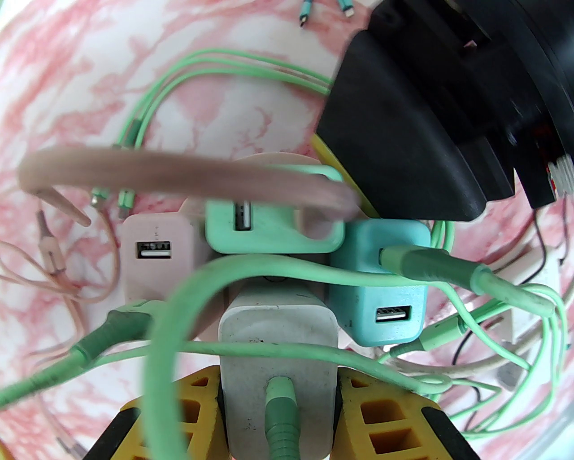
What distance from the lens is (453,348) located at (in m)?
0.160

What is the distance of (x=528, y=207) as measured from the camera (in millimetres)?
160

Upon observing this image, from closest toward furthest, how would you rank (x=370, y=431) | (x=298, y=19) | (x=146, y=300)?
(x=370, y=431) < (x=146, y=300) < (x=298, y=19)

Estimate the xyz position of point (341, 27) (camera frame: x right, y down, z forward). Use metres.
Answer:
(0.040, -0.132, 0.160)

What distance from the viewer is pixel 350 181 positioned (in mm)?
98

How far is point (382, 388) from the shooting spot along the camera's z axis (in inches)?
2.85

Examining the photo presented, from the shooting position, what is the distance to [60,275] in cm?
16.0

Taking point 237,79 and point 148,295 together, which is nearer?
point 148,295

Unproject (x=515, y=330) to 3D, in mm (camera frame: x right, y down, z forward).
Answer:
(153, 64, 139)

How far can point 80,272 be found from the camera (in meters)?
0.160

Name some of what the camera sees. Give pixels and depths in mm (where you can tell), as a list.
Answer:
- green cable (280,417)
- plug (277,332): 70 mm

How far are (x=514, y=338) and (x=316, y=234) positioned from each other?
17.1 centimetres

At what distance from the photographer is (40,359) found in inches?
6.31

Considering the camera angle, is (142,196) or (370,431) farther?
(142,196)

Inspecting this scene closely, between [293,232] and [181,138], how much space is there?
0.371ft

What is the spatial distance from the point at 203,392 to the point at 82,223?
142 mm

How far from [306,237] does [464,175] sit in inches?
1.86

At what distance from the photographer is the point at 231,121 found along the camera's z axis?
0.160 metres
